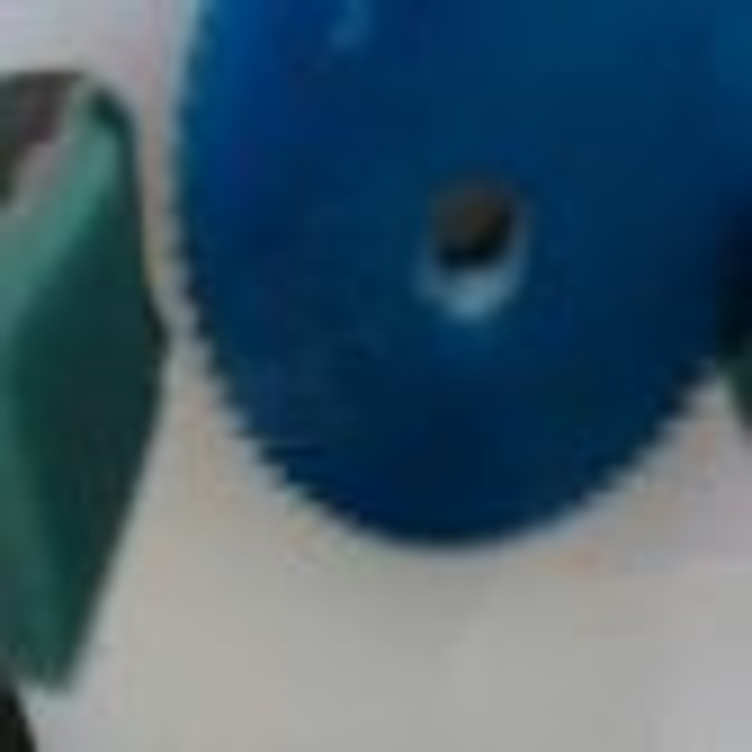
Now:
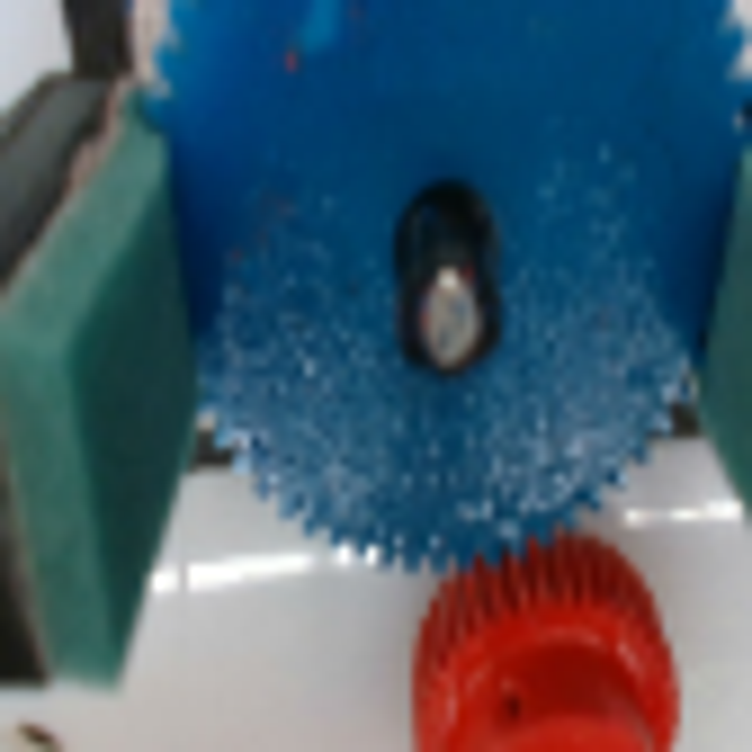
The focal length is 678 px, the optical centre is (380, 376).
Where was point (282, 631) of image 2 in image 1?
out of view
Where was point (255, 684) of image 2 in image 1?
out of view
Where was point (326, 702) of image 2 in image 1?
out of view
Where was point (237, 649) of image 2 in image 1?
out of view
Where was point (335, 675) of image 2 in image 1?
out of view
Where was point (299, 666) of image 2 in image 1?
out of view
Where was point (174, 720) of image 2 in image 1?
out of view
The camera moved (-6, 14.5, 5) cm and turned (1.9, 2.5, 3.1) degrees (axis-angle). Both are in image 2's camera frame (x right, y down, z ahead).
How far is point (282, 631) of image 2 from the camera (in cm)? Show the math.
Same point in image 1: out of view, so can't triangulate
Estimated depth ~ 36.9 cm
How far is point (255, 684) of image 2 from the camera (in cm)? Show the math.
Same point in image 1: out of view, so can't triangulate
Estimated depth ~ 38.1 cm
